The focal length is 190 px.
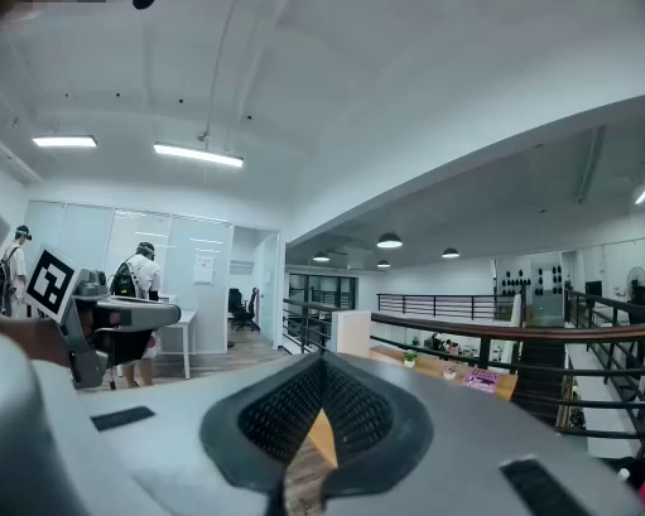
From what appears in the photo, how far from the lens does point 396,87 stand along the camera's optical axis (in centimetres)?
151.6

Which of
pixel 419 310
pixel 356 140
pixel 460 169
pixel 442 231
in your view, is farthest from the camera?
pixel 419 310

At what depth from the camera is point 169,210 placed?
105.24 inches

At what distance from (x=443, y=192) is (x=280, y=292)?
4035mm

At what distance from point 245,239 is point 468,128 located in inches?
217.83

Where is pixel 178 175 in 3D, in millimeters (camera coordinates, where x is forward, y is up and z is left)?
(2758, 1438, 2543)

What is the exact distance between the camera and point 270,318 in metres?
3.62

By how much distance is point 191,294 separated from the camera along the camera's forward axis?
9.030ft

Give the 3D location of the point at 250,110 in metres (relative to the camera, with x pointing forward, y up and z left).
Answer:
(2.239, 2.114, 1.043)

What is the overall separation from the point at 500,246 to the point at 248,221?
6.44m

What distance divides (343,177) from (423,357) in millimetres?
2100

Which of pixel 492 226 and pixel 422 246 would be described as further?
pixel 422 246

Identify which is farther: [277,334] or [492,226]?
[492,226]

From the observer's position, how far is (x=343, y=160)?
2.31 metres

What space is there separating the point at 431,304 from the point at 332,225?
224.60 inches

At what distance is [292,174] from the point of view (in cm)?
368.8

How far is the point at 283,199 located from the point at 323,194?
136.3 centimetres

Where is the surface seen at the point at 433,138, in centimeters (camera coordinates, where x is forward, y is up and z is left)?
(123.2, 95.5, -87.9)

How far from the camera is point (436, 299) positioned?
6.17 metres

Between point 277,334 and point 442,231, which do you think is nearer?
point 277,334

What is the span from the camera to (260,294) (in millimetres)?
4374

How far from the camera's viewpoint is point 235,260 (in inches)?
210.40

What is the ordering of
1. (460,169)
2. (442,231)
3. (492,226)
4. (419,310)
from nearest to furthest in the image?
1. (460,169)
2. (492,226)
3. (442,231)
4. (419,310)
